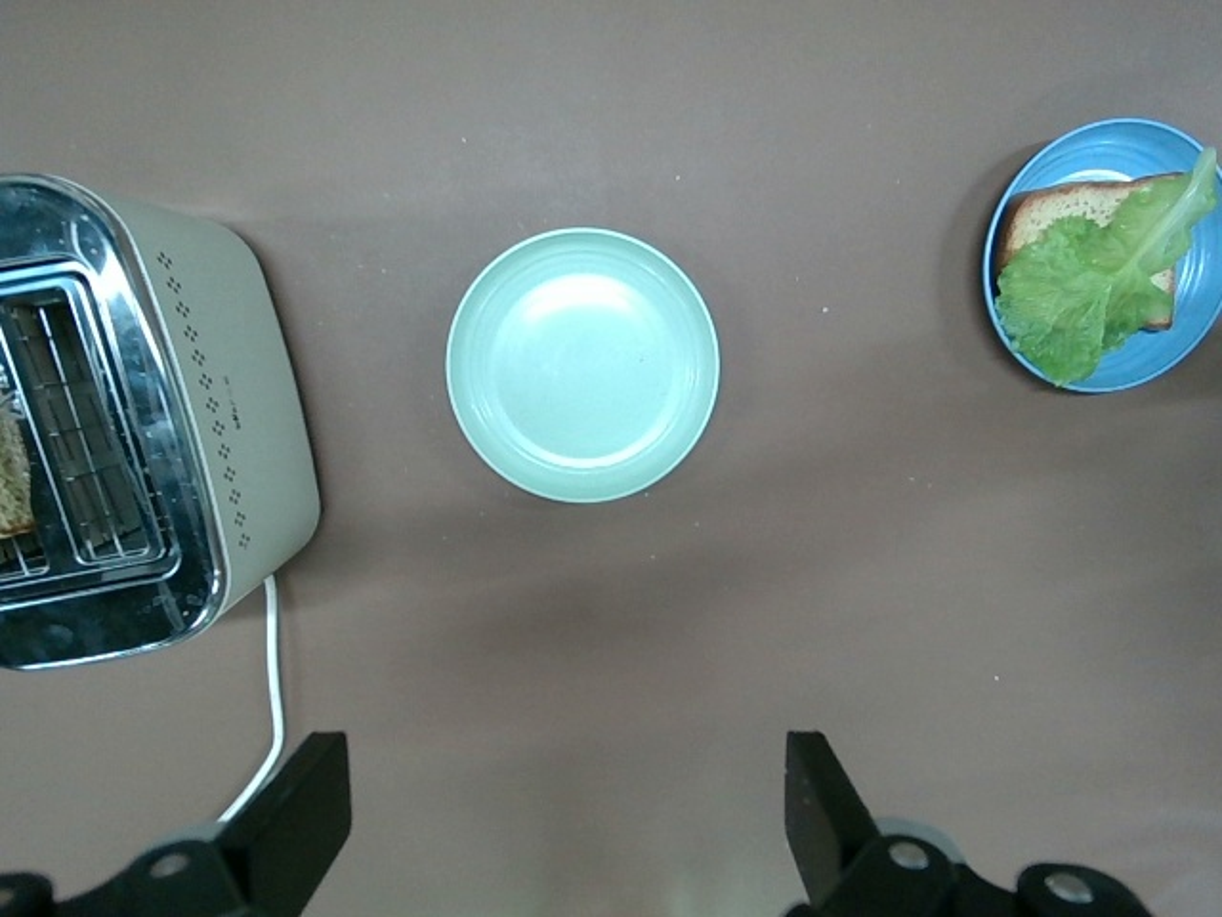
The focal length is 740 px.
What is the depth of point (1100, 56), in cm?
54.1
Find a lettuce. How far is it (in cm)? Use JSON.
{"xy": [1075, 291], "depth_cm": 53.1}
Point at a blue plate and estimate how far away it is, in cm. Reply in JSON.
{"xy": [1121, 148], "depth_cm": 54.7}
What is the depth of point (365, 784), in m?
0.61
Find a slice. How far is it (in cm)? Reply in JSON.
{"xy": [1075, 199], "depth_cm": 53.6}
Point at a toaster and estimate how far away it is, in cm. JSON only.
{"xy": [149, 400], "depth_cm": 36.8}
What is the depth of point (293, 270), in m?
0.53
